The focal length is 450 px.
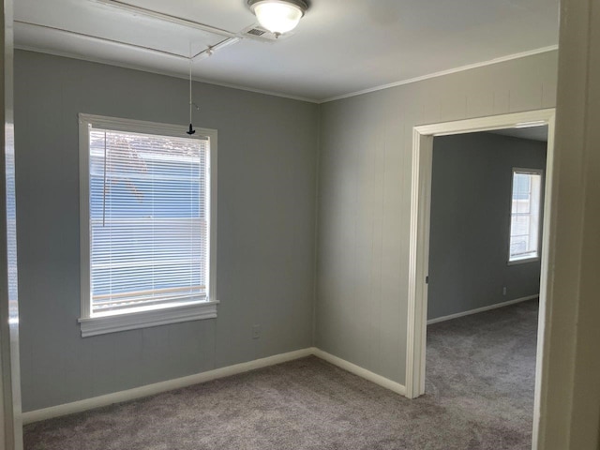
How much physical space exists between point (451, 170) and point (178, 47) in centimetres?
400

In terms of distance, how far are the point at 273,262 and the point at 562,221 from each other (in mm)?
3790

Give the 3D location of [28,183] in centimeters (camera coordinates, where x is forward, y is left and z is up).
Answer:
(300, 180, 28)

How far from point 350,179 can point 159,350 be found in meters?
2.18

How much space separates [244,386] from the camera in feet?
12.4

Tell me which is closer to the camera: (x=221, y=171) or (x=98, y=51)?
(x=98, y=51)

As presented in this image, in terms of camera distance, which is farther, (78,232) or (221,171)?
(221,171)

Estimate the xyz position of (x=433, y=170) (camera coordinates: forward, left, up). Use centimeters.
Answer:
(556, -165, 68)

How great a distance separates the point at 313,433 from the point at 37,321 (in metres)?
2.05

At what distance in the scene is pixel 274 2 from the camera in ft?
6.87

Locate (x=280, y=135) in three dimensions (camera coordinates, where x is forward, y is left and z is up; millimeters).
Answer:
(4176, 178, 828)

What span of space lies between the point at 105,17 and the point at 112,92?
964 millimetres

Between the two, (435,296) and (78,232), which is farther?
(435,296)

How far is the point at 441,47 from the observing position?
275cm

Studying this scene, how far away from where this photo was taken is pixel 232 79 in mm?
3658

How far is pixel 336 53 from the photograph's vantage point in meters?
2.91

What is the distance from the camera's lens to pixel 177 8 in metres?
2.27

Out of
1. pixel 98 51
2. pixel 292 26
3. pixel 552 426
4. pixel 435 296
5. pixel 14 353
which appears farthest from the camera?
pixel 435 296

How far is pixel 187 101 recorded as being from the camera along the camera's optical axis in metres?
3.63

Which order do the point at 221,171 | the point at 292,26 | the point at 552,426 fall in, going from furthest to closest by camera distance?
the point at 221,171 → the point at 292,26 → the point at 552,426

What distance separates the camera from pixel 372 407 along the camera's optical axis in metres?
3.44

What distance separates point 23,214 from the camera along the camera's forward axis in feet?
9.80

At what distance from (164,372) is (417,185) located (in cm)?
252
